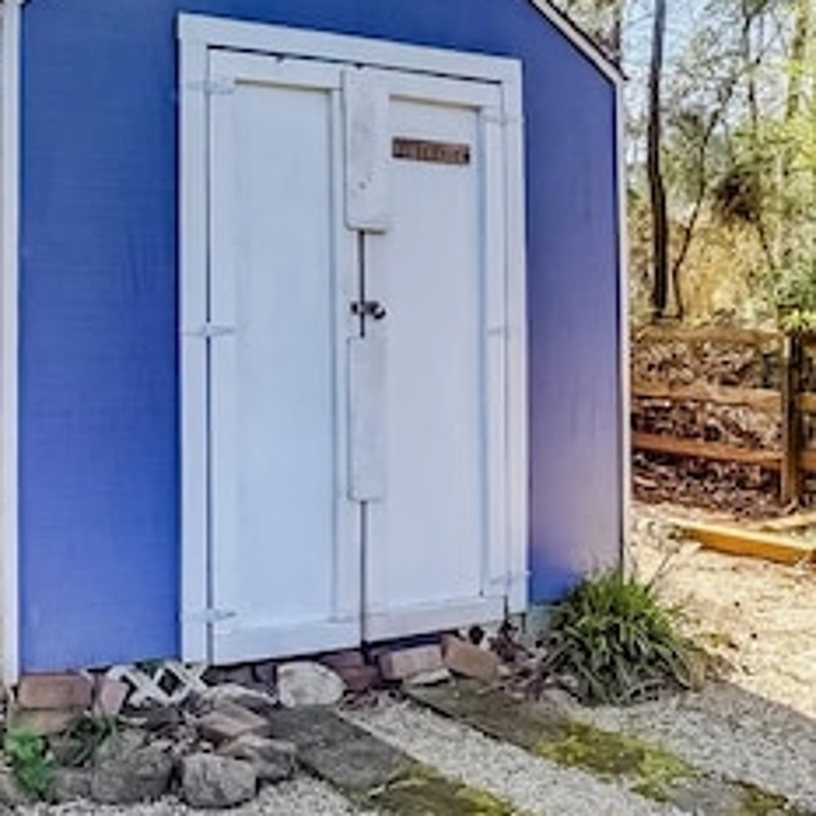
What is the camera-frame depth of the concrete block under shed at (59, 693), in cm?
361.3
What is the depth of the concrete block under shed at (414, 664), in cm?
415.2
